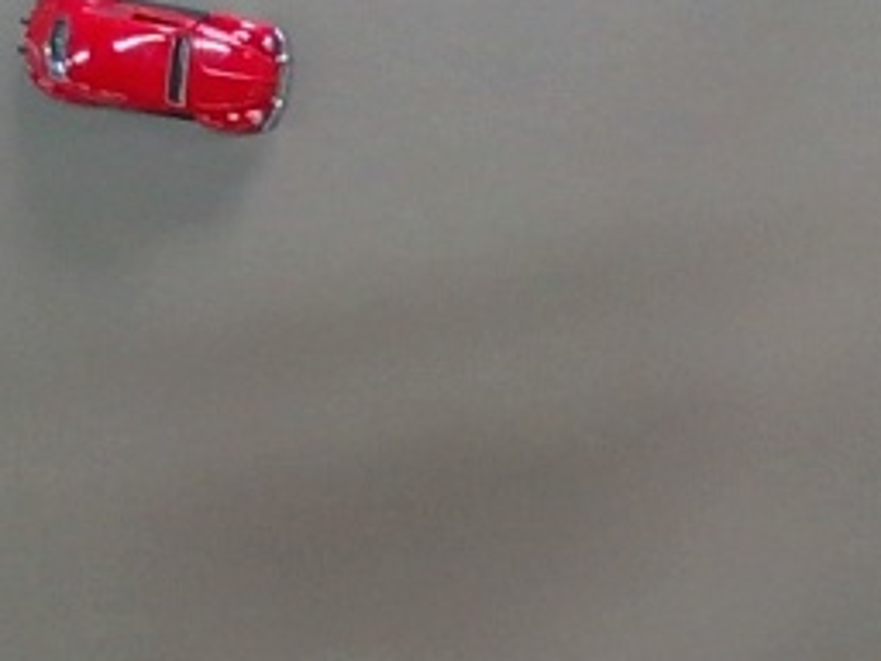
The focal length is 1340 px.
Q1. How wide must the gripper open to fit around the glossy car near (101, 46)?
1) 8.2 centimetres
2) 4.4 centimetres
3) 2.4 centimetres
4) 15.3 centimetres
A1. 2) 4.4 centimetres

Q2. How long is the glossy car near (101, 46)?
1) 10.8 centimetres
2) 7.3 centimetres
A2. 1) 10.8 centimetres

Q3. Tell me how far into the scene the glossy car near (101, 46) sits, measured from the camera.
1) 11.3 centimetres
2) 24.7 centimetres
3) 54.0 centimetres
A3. 3) 54.0 centimetres

